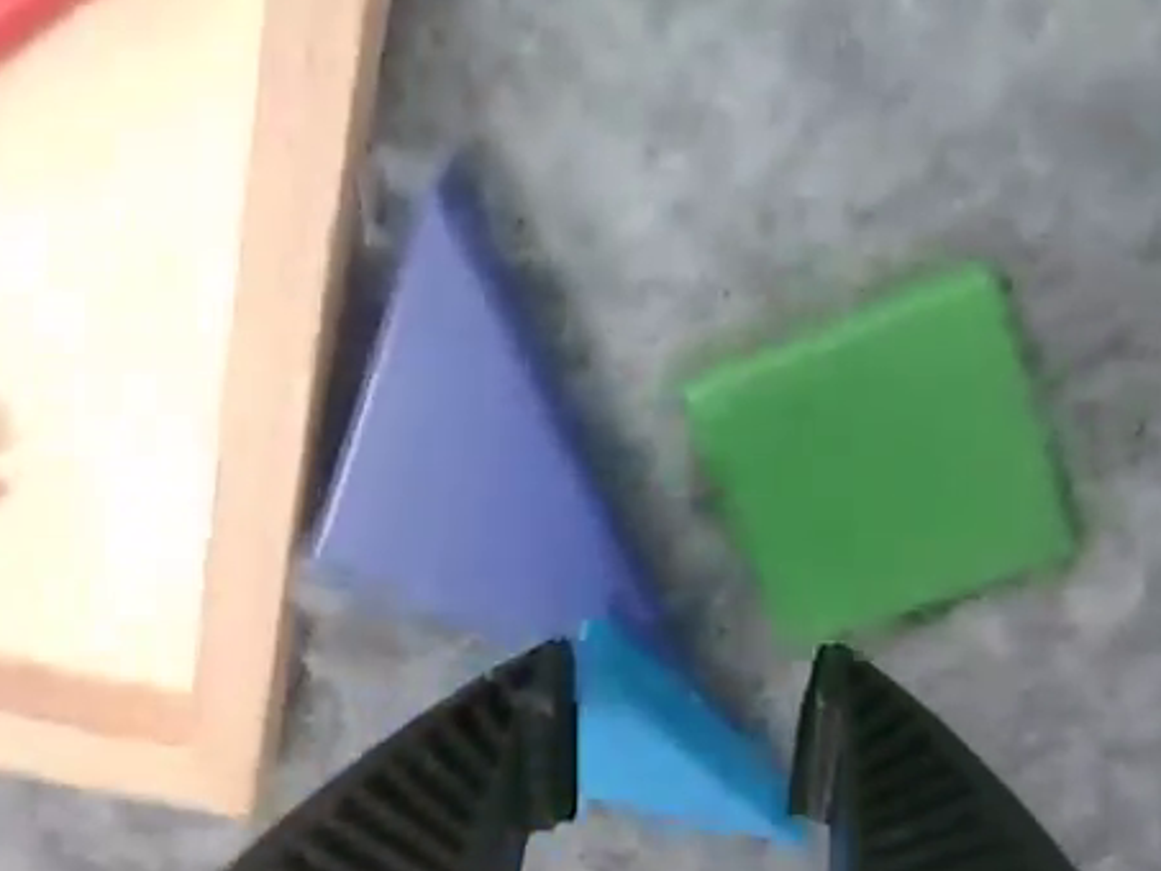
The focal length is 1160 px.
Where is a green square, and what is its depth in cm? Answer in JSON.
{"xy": [885, 459], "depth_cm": 13.3}
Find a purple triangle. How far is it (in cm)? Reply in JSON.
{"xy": [470, 459], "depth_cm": 13.1}
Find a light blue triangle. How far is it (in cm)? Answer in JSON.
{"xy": [659, 744], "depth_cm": 13.7}
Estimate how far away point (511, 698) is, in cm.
11.4
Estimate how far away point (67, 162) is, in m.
0.121
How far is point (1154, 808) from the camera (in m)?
0.158
